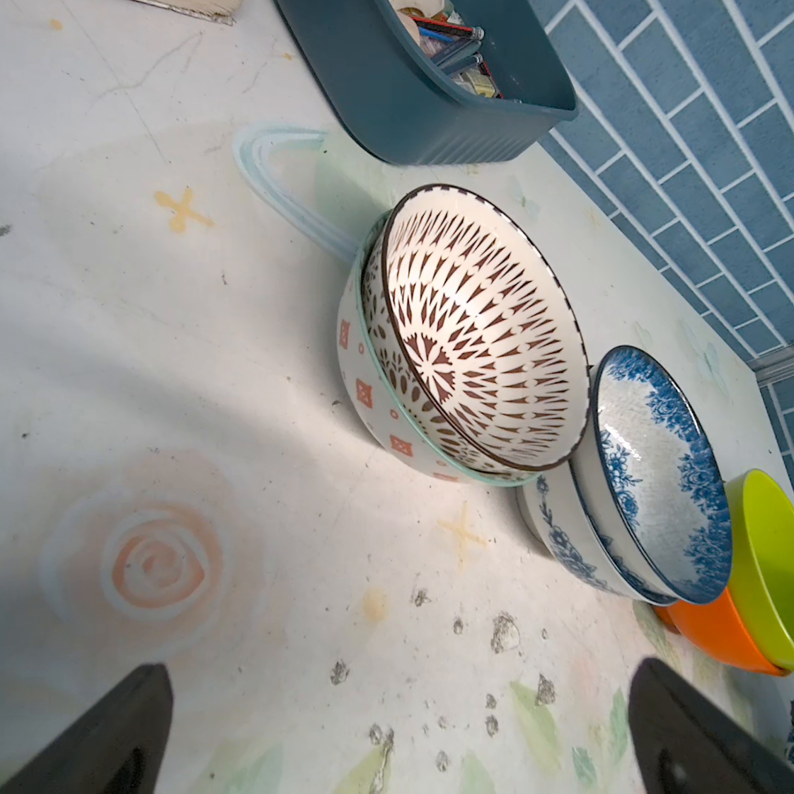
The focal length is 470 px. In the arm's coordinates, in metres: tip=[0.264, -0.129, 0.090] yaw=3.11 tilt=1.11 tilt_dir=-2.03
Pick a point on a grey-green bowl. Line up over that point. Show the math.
Grey-green bowl: at (364, 378)
Spot straight below the gripper: (234, 668)
Offset right in the image ≈ 0.016 m
Offset up in the image ≈ 0.086 m
Image right, in the arm's axes = (cos(yaw), sin(yaw)) = (cos(3.11), sin(3.11)) = (-1.000, 0.032)
Image up, in the arm's axes = (-sin(yaw), cos(yaw)) = (-0.032, -1.000)
Move = offset right × image right + offset up × image up = 0.016 × (-1.000, 0.032) + 0.086 × (-0.032, -1.000) = (-0.019, -0.085) m
Goal = tip + move = (0.264, -0.129) + (-0.019, -0.085) = (0.245, -0.214) m
Distance to move = √((-0.019)² + (-0.085)²) = 0.087 m
Already lined up (within 0.02 m)? 0.087 ≥ 0.02, so no
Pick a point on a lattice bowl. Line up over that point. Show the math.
Lattice bowl: at (475, 335)
Spot straight below the gripper: (234, 668)
Offset right in the image ≈ 0.093 m
Offset up in the image ≈ 0.141 m
Image right, in the arm's axes = (cos(yaw), sin(yaw)) = (cos(3.11), sin(3.11)) = (-1.000, 0.032)
Image up, in the arm's axes = (-sin(yaw), cos(yaw)) = (-0.032, -1.000)
Move = offset right × image right + offset up × image up = 0.093 × (-1.000, 0.032) + 0.141 × (-0.032, -1.000) = (-0.098, -0.138) m
Goal = tip + move = (0.264, -0.129) + (-0.098, -0.138) = (0.166, -0.267) m
Distance to move = √((-0.098)² + (-0.138)²) = 0.169 m
Already lined up (within 0.02 m)? 0.169 ≥ 0.02, so no
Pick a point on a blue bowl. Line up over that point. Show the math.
Blue bowl: at (653, 474)
Spot straight below the gripper: (234, 668)
Offset right in the image ≈ 0.221 m
Offset up in the image ≈ 0.093 m
Image right, in the arm's axes = (cos(yaw), sin(yaw)) = (cos(3.11), sin(3.11)) = (-1.000, 0.032)
Image up, in the arm's axes = (-sin(yaw), cos(yaw)) = (-0.032, -1.000)
Move = offset right × image right + offset up × image up = 0.221 × (-1.000, 0.032) + 0.093 × (-0.032, -1.000) = (-0.224, -0.086) m
Goal = tip + move = (0.264, -0.129) + (-0.224, -0.086) = (0.040, -0.215) m
Distance to move = √((-0.224)² + (-0.086)²) = 0.240 m
Already lined up (within 0.02 m)? 0.240 ≥ 0.02, so no
